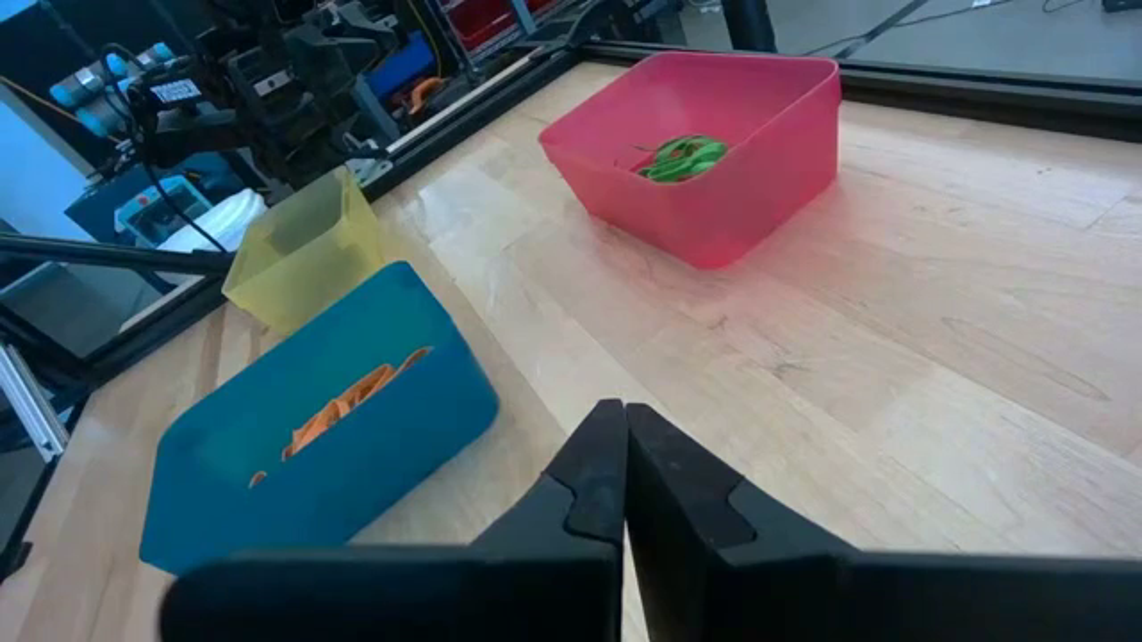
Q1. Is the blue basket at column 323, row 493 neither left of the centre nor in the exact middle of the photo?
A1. No.

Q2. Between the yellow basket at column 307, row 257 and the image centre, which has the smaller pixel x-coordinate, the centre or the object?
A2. The object.

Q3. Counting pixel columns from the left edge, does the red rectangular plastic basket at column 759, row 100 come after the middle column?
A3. Yes.

